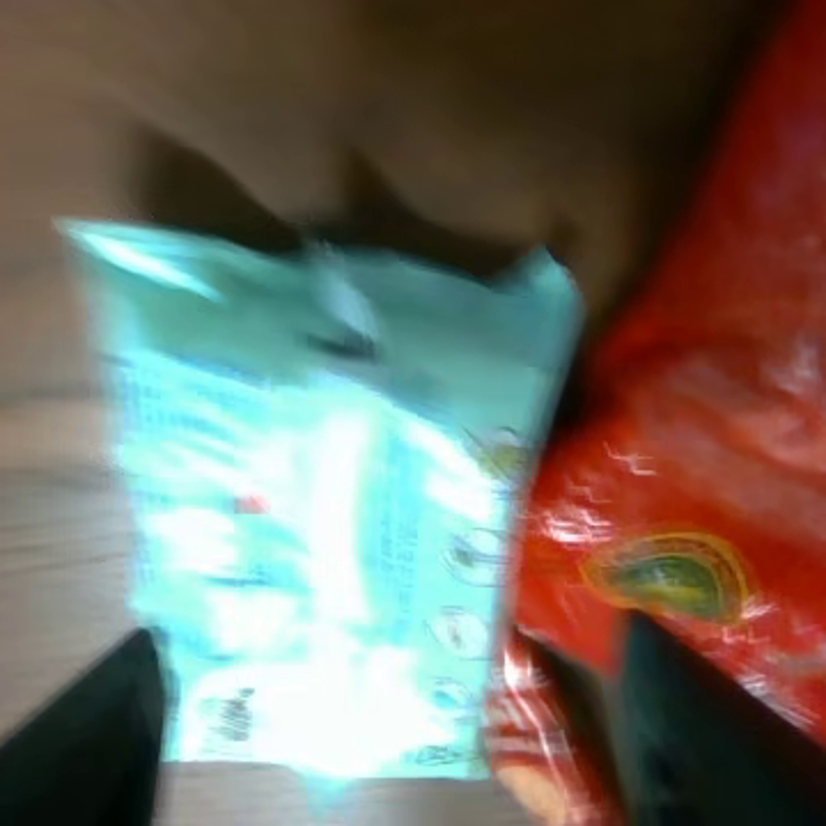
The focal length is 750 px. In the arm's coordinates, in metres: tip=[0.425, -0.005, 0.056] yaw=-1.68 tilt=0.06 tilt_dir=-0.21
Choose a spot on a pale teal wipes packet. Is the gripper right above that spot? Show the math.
Pale teal wipes packet: pixel (338, 377)
Where the gripper would land: (373, 545)
Error right in the picture ≈ -0.005 m
Error up in the picture ≈ 0.031 m
Picture right, in the arm's axes = (cos(yaw), sin(yaw)) = (cos(-1.68), sin(-1.68)) = (-0.109, -0.994)
Picture up, in the arm's axes = (-sin(yaw), cos(yaw)) = (0.994, -0.109)
Move = error right × picture right + error up × picture up = -0.005 × (-0.109, -0.994) + 0.031 × (0.994, -0.109) = (0.031, 0.002) m
New position = tip + move = (0.425, -0.005) + (0.031, 0.002) = (0.456, -0.003) m
Length of the move = √(0.031² + 0.002²) = 0.031 m
Lined up (within 0.02 m)? 0.031 ≥ 0.02, so no
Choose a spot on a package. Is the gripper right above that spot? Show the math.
Package: pixel (547, 760)
Where the gripper would land: (373, 545)
Error right in the picture ≈ 0.043 m
Error up in the picture ≈ -0.082 m
Picture right, in the arm's axes = (cos(yaw), sin(yaw)) = (cos(-1.68), sin(-1.68)) = (-0.109, -0.994)
Picture up, in the arm's axes = (-sin(yaw), cos(yaw)) = (0.994, -0.109)
Move = error right × picture right + error up × picture up = 0.043 × (-0.109, -0.994) + (-0.082) × (0.994, -0.109) = (-0.086, -0.034) m
New position = tip + move = (0.425, -0.005) + (-0.086, -0.034) = (0.339, -0.039) m
Length of the move = √((-0.086)² + (-0.034)²) = 0.092 m
Lined up (within 0.02 m)? 0.092 ≥ 0.02, so no
